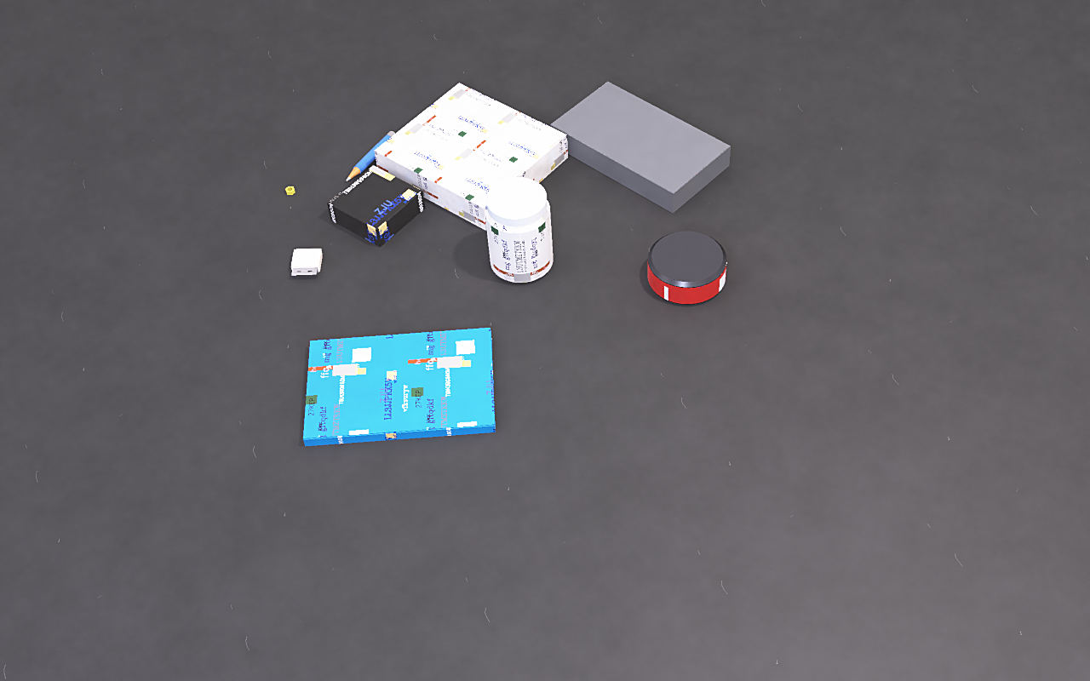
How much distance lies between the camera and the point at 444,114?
170.7 cm

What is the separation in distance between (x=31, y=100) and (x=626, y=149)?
775 millimetres

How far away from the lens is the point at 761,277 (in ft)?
5.105

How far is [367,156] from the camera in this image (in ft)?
5.587

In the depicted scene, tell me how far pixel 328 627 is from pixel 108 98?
854 mm

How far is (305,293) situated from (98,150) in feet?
1.252

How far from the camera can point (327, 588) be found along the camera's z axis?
132.1 cm

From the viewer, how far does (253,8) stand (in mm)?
1931

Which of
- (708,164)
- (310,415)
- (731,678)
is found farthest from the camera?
(708,164)

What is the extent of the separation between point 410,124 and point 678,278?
403 mm

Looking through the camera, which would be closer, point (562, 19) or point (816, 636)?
point (816, 636)

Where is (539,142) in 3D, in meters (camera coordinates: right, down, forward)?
(-0.006, -0.232, 1.665)

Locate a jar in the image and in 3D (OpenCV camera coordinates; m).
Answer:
[519, 230], at (-0.027, -0.116, 1.503)

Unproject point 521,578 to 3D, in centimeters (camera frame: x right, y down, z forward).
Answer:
(-2.2, 22.0, 131.8)

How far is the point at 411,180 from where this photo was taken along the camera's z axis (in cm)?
166.0

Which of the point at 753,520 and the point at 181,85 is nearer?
the point at 753,520

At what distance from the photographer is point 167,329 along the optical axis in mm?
1547

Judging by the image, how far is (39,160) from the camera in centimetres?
174.4

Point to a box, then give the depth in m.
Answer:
(470, 151), 1.661 m
